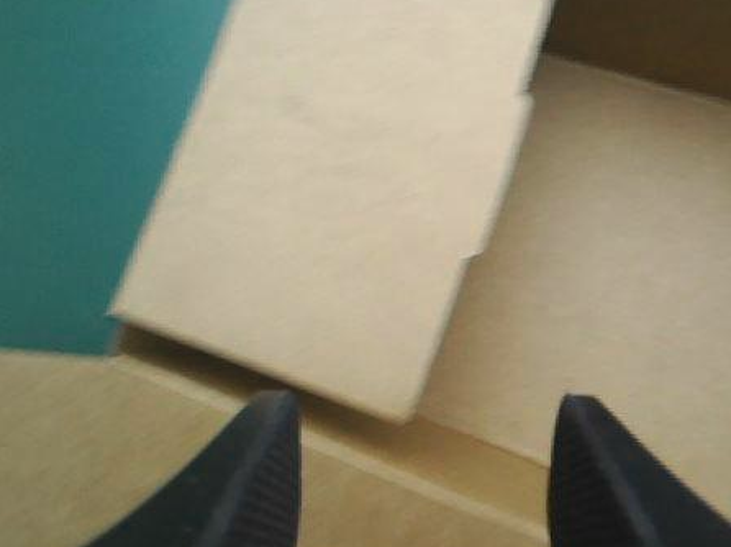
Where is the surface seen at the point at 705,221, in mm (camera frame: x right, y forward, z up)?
(149, 347, 23)

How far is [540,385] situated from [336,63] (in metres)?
0.162

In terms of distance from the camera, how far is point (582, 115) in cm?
37.0

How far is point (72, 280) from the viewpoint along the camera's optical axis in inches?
15.12

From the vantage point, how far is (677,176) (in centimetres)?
35.5

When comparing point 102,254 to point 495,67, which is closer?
point 495,67

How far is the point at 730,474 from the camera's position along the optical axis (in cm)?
32.1

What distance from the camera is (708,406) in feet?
1.078

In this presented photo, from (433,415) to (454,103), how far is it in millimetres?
141

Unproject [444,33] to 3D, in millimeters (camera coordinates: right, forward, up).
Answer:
(27, 267, 80)

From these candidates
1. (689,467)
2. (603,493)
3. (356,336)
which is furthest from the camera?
(689,467)

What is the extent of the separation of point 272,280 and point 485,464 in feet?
0.344

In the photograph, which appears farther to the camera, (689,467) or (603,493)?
(689,467)

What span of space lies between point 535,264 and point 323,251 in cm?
13.5

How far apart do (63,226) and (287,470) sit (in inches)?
12.29

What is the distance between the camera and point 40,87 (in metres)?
0.411

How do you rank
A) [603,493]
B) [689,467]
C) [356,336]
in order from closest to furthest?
[603,493] → [356,336] → [689,467]

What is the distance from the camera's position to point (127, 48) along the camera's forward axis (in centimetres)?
41.1

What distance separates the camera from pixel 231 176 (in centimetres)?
26.3

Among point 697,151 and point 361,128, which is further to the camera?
point 697,151

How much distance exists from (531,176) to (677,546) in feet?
0.982

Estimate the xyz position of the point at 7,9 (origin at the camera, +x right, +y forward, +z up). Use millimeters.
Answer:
(-183, 425, 136)

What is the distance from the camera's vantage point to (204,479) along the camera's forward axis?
94 millimetres
